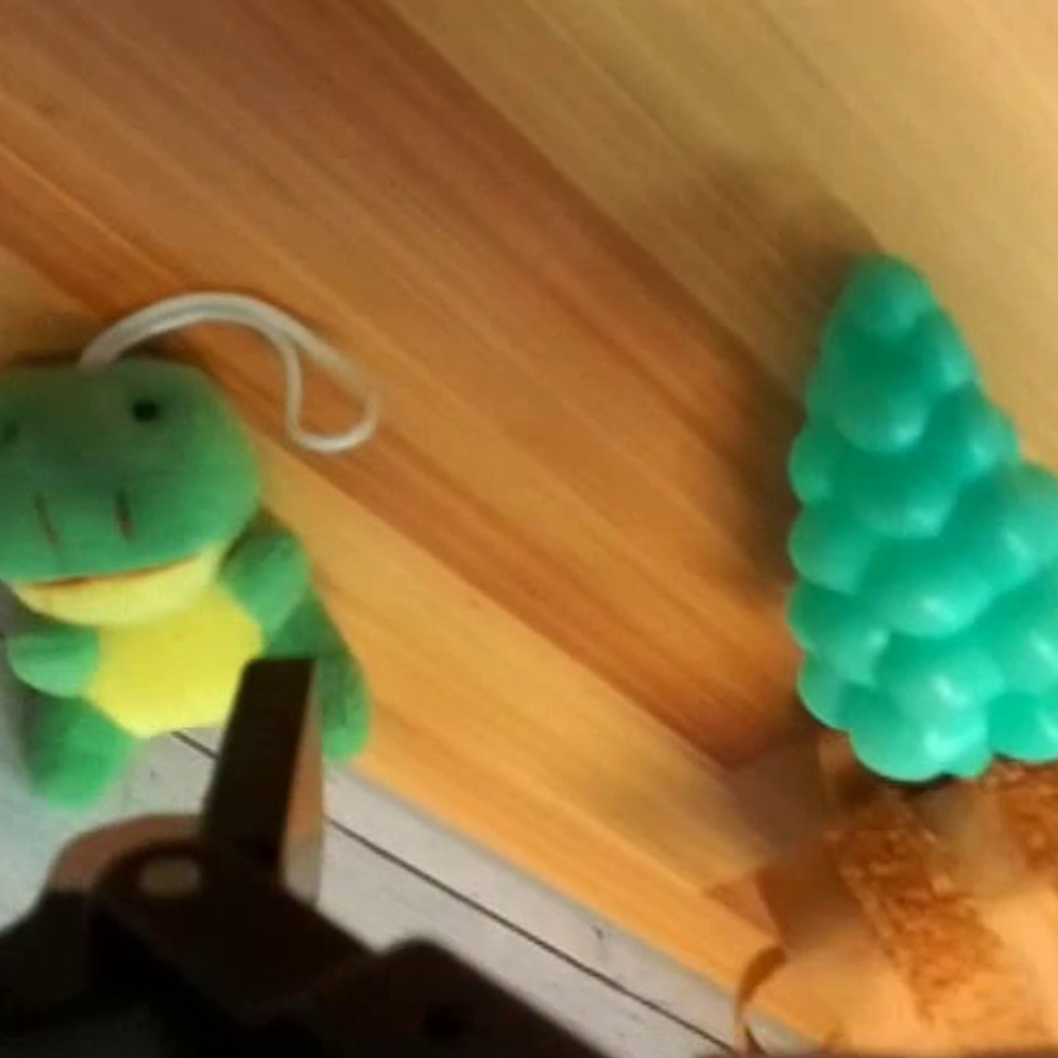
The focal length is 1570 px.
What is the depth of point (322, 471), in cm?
22.7
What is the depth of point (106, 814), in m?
0.241
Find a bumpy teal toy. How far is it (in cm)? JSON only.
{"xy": [947, 595], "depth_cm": 19.1}
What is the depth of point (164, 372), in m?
0.204
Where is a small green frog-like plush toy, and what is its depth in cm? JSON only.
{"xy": [108, 481], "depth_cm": 19.5}
